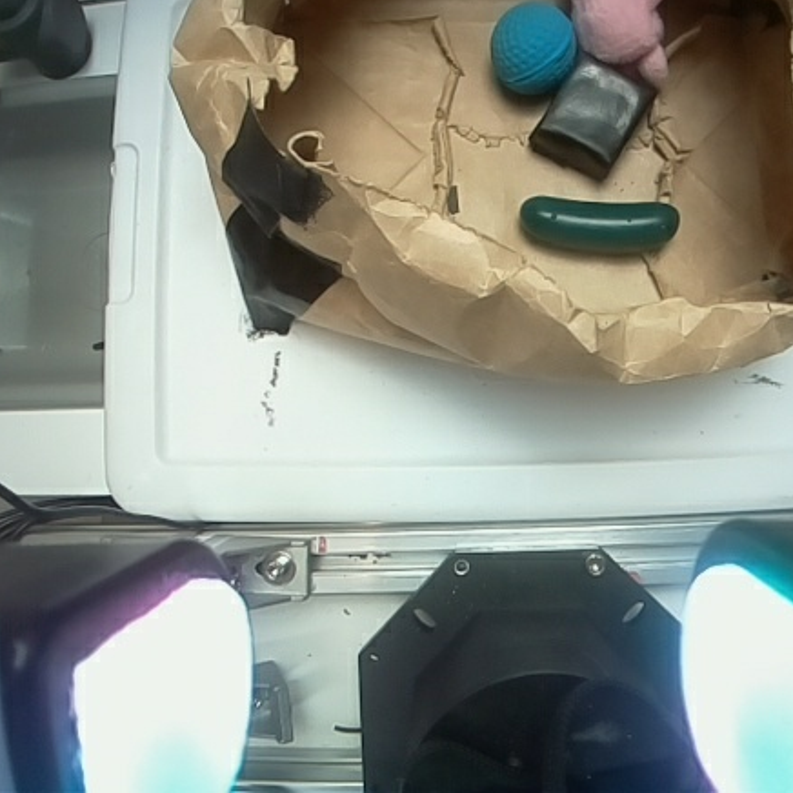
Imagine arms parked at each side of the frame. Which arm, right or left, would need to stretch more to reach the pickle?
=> Left
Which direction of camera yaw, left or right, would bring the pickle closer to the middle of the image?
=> Right
